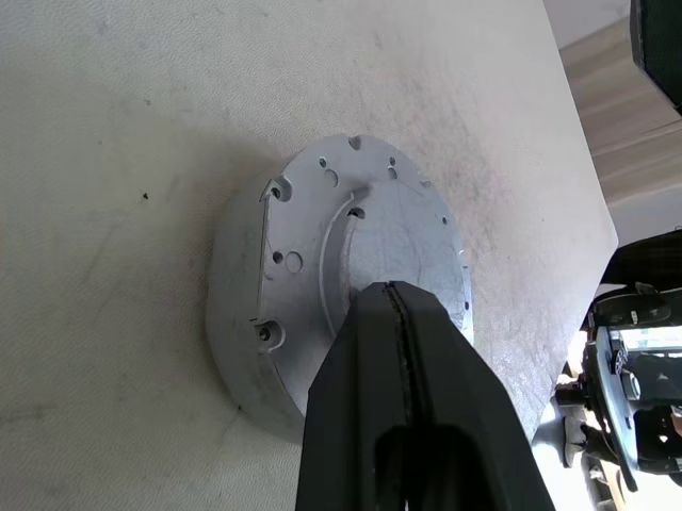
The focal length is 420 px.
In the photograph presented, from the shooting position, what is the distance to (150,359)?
105mm

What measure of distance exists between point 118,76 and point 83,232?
45 mm

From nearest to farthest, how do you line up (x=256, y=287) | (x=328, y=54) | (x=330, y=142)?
(x=256, y=287) < (x=330, y=142) < (x=328, y=54)

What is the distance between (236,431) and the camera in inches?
4.66

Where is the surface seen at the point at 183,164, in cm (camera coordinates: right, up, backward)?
(-4.6, 2.7, -12.2)

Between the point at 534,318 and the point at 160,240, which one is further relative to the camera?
the point at 534,318

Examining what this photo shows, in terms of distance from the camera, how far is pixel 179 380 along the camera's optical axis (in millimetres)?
109

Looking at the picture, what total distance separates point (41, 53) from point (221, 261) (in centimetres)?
6.6

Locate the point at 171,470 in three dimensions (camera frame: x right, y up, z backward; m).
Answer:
(-0.043, -0.054, -0.105)

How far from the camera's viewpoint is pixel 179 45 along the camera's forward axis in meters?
0.128

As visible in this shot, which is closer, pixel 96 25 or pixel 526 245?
pixel 96 25

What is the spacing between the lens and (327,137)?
11.7cm

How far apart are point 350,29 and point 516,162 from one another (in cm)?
18.1

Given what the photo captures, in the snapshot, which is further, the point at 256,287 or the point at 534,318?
the point at 534,318

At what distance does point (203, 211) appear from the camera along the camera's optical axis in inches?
4.87

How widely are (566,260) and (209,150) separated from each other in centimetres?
33.8

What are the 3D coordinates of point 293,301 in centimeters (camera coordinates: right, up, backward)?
(-1.1, -1.0, -9.7)

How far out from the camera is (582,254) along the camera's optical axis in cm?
40.9

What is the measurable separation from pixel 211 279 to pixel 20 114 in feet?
0.187

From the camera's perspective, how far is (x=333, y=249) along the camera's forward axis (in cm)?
10.6

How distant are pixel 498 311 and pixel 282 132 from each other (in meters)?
0.167

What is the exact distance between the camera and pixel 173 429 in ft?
0.352

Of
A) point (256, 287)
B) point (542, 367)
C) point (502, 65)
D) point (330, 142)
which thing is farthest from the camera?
point (502, 65)
